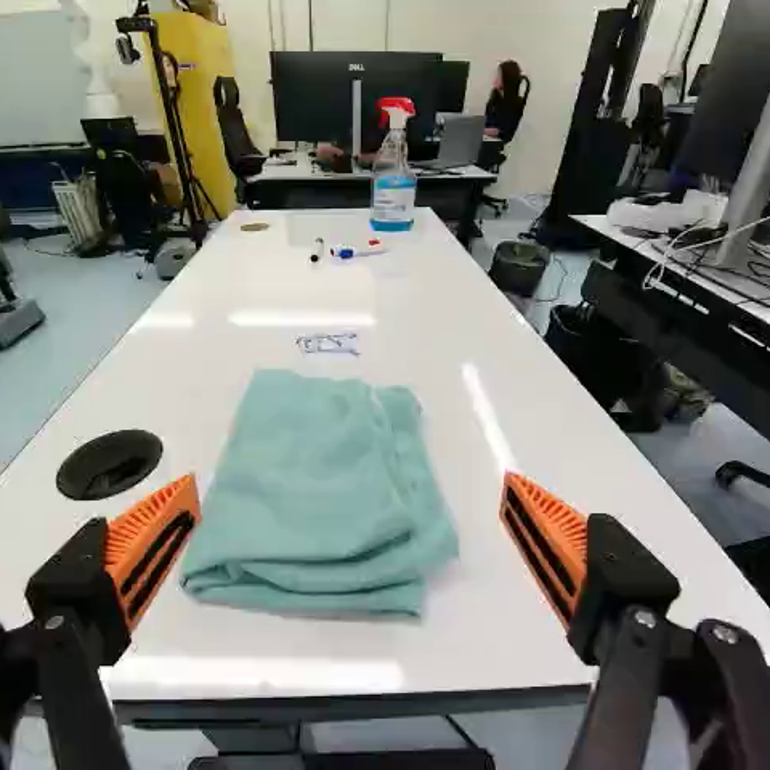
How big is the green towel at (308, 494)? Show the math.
Real span: about 17.7 cm
Edges: (210, 482), (449, 512)
Span in pixels = sqrt((449 - 210)^2 + (512 - 482)^2) = 241 px
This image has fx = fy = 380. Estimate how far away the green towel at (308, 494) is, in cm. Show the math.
Depth = focal length * real span / span in pixels = 380 * 17.7 / 241 = 27.9 cm
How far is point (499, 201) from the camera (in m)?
4.161
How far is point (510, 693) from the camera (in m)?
0.200
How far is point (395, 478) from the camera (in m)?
0.298
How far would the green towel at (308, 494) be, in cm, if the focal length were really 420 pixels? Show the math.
Depth = focal length * real span / span in pixels = 420 * 17.7 / 241 = 30.8 cm
